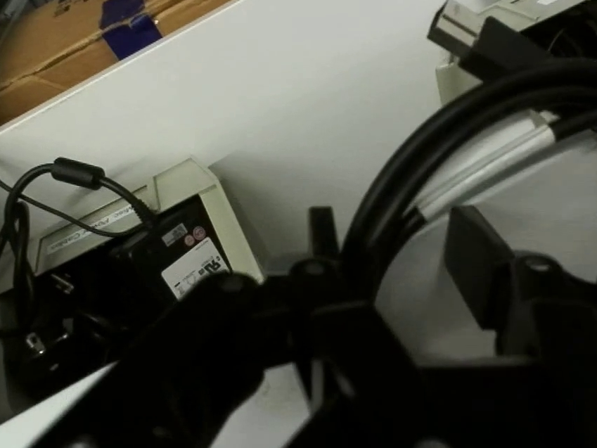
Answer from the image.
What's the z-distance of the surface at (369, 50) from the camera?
54.3 cm.
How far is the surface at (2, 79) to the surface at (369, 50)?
39.8 cm.
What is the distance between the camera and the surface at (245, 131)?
55.3 cm.
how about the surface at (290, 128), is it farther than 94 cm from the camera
No.
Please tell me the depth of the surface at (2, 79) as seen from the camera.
57.4 cm.
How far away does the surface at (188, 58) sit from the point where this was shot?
49.7 cm.
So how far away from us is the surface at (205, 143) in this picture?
54.8 cm.
